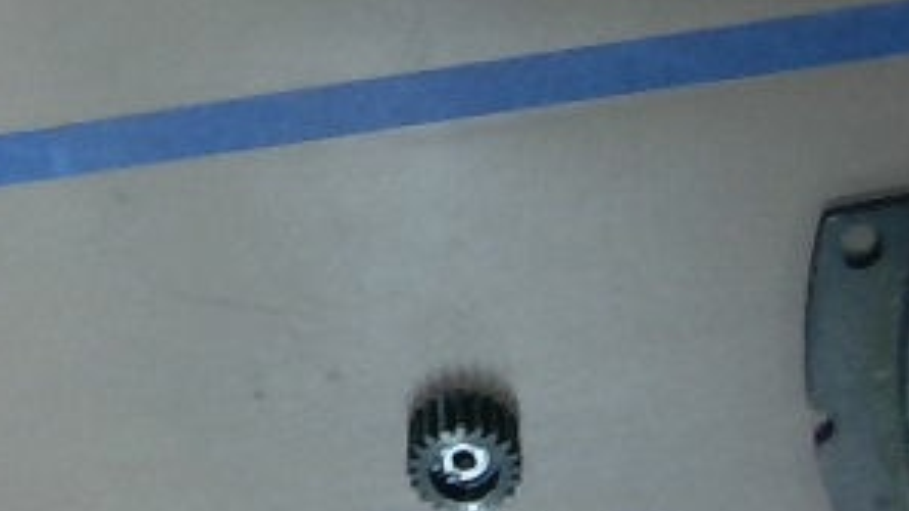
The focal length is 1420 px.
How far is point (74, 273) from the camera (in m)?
0.26
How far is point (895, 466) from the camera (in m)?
0.27
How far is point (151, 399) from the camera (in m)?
0.27
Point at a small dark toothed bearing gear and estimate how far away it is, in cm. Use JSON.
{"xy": [466, 454], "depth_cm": 26.8}
